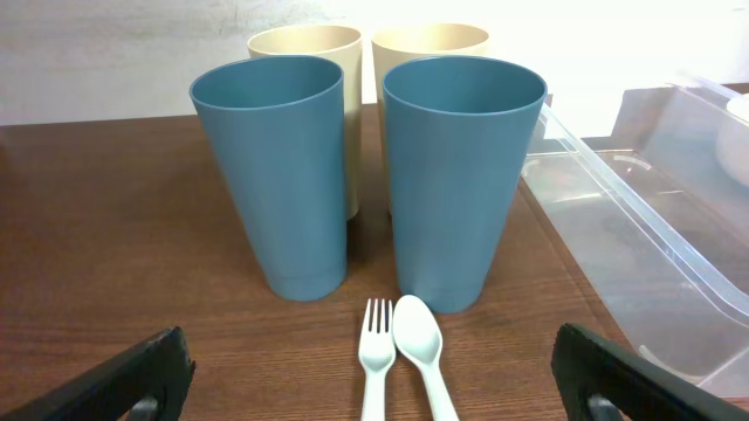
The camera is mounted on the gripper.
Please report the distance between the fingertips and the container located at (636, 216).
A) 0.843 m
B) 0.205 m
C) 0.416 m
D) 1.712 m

B

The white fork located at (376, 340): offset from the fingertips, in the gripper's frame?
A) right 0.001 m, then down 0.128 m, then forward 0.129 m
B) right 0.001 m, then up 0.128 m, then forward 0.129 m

A

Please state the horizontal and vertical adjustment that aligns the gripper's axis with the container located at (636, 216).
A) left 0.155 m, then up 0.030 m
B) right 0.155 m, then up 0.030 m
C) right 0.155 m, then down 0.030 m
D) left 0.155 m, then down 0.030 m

C

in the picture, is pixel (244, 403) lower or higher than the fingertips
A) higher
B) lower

B

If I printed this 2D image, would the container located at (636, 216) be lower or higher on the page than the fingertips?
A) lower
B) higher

B

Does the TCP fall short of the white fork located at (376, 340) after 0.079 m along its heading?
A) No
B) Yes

B

